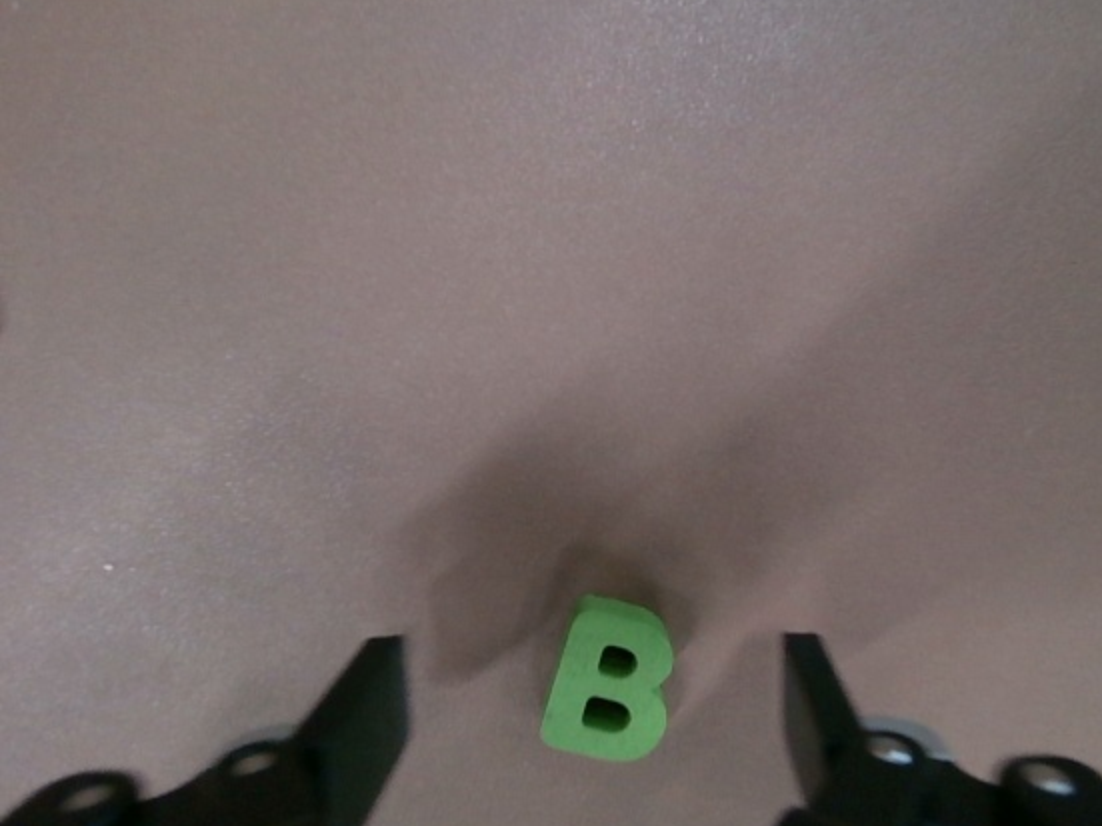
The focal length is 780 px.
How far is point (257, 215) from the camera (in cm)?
14.9
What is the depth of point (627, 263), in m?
0.153
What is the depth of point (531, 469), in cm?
15.8
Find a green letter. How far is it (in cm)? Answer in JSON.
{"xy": [607, 713], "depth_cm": 16.4}
